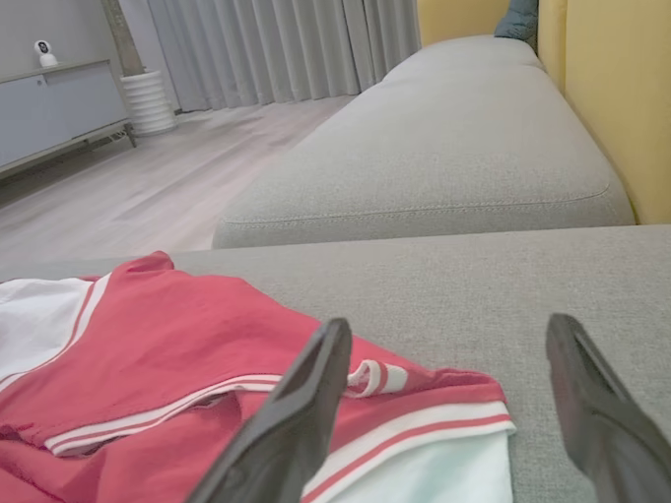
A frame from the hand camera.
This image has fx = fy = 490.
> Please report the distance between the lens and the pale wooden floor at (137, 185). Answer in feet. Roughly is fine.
8 feet
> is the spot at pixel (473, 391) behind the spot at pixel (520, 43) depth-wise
no
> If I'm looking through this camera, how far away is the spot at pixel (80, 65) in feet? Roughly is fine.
10 feet
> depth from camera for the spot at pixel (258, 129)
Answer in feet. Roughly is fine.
10 feet
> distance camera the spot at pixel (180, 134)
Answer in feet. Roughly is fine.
11 feet
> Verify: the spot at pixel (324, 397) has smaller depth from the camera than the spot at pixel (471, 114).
yes
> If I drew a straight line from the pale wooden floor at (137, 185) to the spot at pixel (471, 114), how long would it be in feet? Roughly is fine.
6 feet
